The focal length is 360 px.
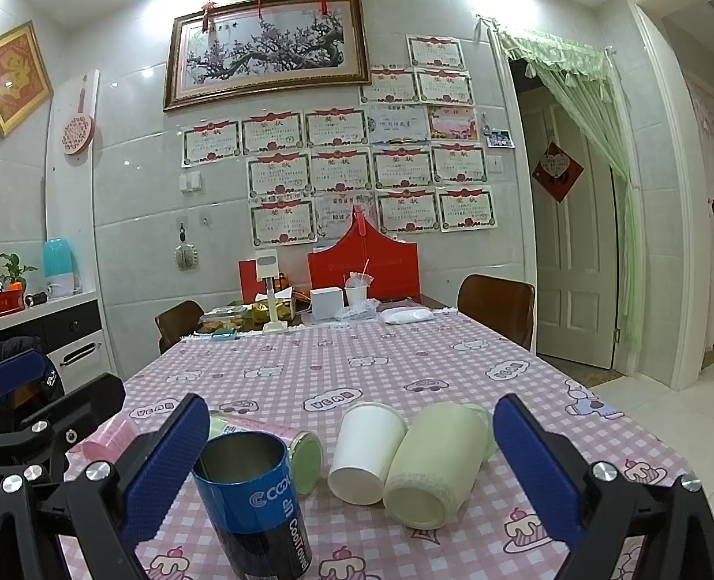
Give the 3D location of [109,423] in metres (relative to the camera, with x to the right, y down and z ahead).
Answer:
(-0.304, 0.164, 0.340)

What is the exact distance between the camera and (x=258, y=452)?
22.6 cm

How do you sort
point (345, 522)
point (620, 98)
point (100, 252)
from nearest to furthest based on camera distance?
point (345, 522) → point (100, 252) → point (620, 98)

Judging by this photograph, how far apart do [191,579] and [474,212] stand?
161.4cm

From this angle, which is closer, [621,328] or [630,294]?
[630,294]

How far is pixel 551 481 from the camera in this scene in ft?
0.232

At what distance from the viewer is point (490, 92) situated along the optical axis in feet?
4.828

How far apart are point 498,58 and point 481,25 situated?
227mm

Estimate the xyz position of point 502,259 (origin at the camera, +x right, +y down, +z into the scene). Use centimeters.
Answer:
(68.5, -14.3, 158.3)

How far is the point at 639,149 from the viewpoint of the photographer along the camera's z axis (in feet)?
5.032

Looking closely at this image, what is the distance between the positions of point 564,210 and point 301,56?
189.0 cm

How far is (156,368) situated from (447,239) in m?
1.264

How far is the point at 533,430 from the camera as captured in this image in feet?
0.276

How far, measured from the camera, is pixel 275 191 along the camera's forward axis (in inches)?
56.90

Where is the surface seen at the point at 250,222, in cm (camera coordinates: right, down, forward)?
(-44.9, -28.8, 145.1)

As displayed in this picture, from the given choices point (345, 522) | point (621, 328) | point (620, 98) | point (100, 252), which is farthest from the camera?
point (621, 328)

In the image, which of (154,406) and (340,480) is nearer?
(340,480)

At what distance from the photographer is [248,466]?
0.228m

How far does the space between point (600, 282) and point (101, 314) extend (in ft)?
9.478

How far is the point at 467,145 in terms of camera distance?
1.498m

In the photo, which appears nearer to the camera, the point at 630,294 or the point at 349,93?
the point at 349,93

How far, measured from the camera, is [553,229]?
87.11 inches

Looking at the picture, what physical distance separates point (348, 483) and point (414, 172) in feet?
4.643
